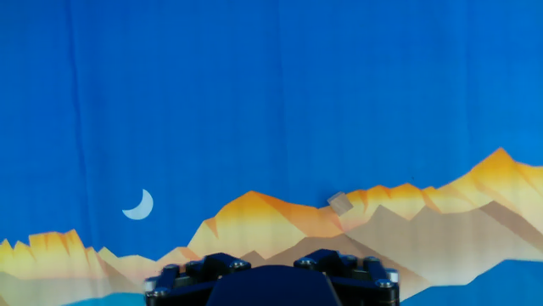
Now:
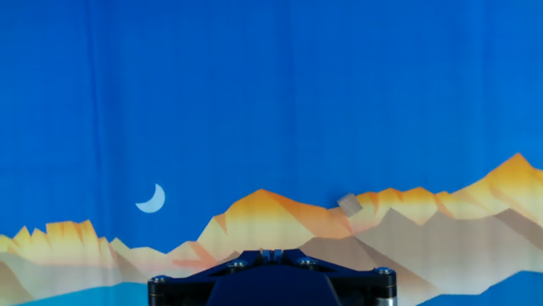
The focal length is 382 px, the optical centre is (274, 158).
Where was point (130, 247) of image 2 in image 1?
[118, 256]
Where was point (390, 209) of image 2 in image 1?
[379, 206]
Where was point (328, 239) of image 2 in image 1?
[320, 238]
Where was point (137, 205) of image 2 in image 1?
[124, 212]
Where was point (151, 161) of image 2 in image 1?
[137, 167]
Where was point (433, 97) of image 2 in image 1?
[418, 94]
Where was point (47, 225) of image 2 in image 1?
[30, 237]
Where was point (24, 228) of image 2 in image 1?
[5, 241]
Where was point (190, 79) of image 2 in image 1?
[174, 82]
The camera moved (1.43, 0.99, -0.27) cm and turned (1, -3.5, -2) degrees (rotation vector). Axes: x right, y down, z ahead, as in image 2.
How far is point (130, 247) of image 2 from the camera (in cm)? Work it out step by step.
Same point in image 1: (118, 256)
Lens distortion: small
Corrected for the turn = (118, 256) rotated by (-1, 3.5, 2) degrees = (141, 256)
Parallax in x = 141 − 130 = 11 px
Pixels from centre = 141 − 274 = -133 px
Depth = (focal length × move right − pixels from centre × move ahead) ÷ parallax = (382 × 1.43 − (-133) × (-0.27)) ÷ 11 = (546.26 − 35.91) ÷ 11 = 510.35 ÷ 11 = 46.4 cm
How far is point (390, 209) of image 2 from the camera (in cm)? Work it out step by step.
Same point in image 1: (379, 206)
Lens distortion: small
Corrected for the turn = (379, 206) rotated by (-1, 3.5, 2) degrees = (403, 218)
Parallax in x = 403 − 390 = 13 px
Pixels from centre = 403 − 274 = 129 px
Depth = (focal length × move right − pixels from centre × move ahead) ÷ parallax = (382 × 1.43 − 129 × (-0.27)) ÷ 13 = (546.26 − (-34.83)) ÷ 13 = 581.09 ÷ 13 = 44.7 cm
